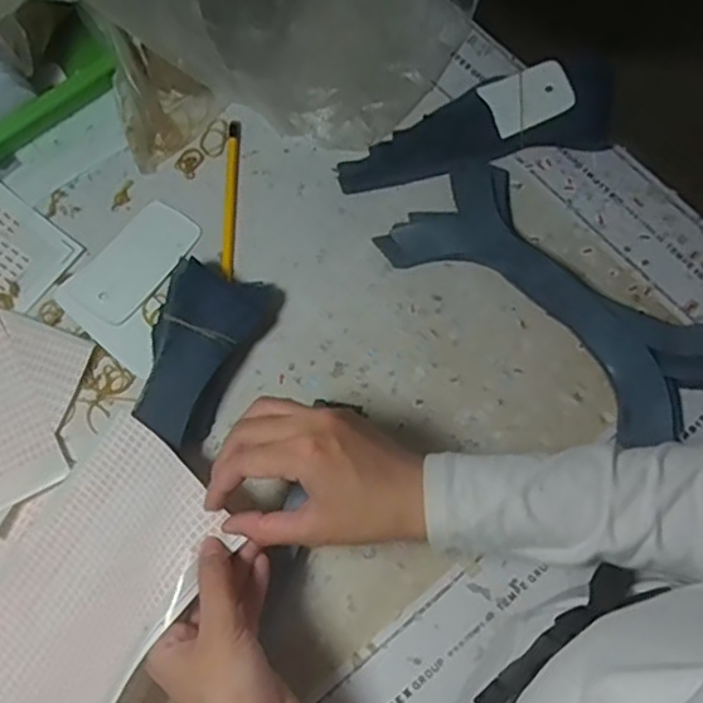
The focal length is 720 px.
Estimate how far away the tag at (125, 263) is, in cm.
55.3
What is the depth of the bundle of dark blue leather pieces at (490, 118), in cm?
56.6
